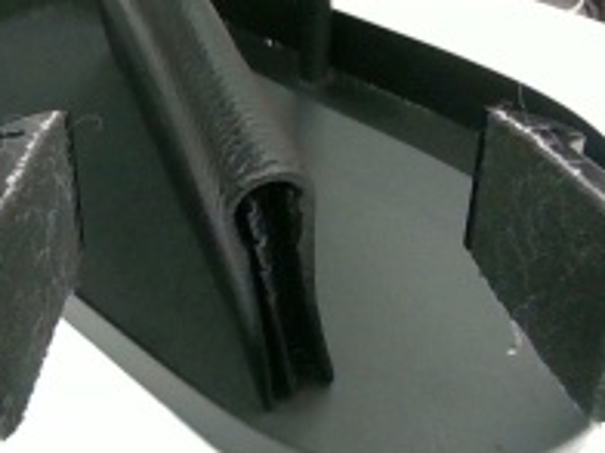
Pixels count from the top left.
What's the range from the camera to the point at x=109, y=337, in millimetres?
175 millimetres.
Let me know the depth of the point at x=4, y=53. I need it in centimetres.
Maybe 28.8 centimetres.
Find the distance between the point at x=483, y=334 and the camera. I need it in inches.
Maybe 8.0 inches.
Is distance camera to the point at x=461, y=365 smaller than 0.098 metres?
no
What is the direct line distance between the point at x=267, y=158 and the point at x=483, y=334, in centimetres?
Straight line: 10.3 centimetres.
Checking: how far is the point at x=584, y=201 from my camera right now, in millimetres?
It's 88 millimetres away.
